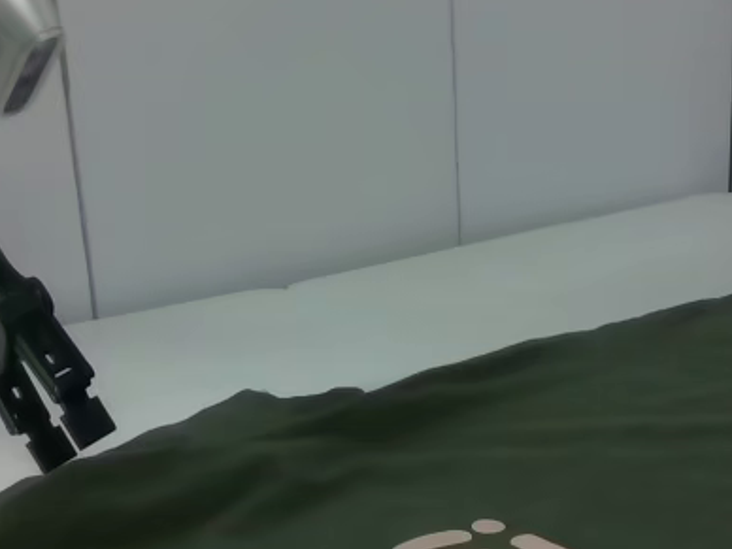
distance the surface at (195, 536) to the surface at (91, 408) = 8.2cm.
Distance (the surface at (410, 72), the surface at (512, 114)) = 13.4cm.
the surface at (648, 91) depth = 126.6cm.
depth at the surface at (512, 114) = 116.6cm.
